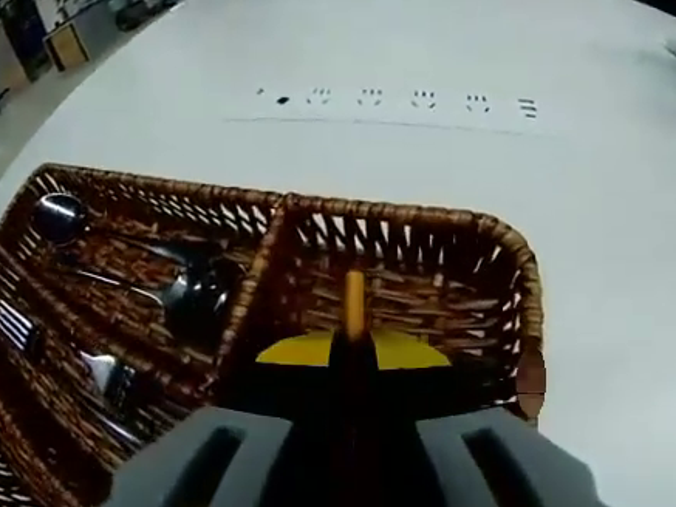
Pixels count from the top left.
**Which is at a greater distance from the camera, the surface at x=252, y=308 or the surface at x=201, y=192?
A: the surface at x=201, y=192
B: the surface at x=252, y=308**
A

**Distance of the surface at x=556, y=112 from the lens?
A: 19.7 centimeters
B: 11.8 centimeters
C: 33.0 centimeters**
A

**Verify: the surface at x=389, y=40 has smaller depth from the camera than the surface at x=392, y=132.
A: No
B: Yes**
A

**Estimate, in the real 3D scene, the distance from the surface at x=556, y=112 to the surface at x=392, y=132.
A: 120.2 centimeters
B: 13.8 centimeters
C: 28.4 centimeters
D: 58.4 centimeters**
B

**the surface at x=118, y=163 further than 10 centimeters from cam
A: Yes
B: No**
A

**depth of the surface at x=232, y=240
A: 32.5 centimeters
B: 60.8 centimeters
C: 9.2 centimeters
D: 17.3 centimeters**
D

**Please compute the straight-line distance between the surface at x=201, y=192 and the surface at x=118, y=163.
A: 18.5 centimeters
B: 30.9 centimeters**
A

